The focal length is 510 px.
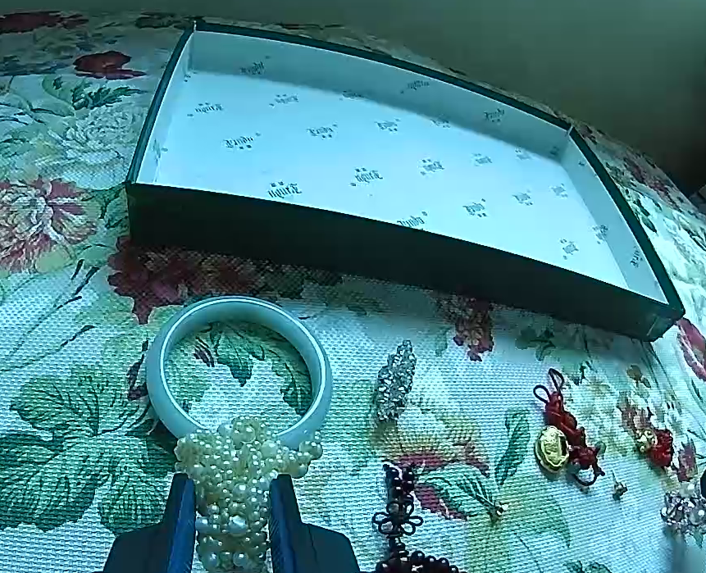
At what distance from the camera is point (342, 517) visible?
0.163m

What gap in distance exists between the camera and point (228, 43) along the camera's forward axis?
1.122 ft

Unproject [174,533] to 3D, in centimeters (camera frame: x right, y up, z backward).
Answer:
(-3.2, -4.6, -8.3)

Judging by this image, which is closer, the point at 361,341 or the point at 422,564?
the point at 422,564

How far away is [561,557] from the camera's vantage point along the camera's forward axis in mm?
181

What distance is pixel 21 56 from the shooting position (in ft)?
1.139

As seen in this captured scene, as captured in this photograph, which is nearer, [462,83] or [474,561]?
[474,561]

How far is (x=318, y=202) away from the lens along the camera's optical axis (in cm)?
26.9

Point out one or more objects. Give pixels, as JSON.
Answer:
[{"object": "pearl bracelet", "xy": [238, 502]}]

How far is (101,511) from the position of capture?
0.135m

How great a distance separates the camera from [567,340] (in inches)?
10.64

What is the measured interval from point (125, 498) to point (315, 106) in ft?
0.943

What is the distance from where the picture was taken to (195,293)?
206 mm

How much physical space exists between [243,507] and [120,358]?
8.7 centimetres

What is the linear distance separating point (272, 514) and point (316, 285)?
0.139m

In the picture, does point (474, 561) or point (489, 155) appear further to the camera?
point (489, 155)

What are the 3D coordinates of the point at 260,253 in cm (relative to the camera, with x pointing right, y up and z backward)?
(-4.1, 1.5, -22.7)

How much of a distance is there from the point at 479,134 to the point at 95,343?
34.1cm
